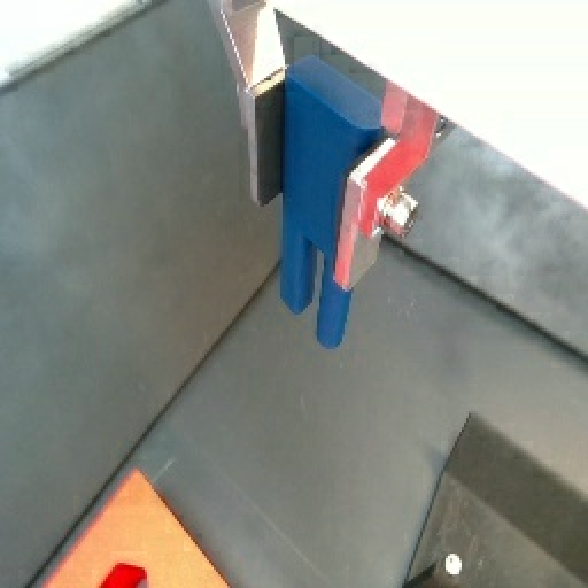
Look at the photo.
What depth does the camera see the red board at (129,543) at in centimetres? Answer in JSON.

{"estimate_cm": 21.7}

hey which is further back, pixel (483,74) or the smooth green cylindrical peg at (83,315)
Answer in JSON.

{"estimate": null}

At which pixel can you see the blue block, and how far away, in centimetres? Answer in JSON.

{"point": [325, 194], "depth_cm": 14.1}

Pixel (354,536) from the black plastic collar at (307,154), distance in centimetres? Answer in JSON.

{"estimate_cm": null}

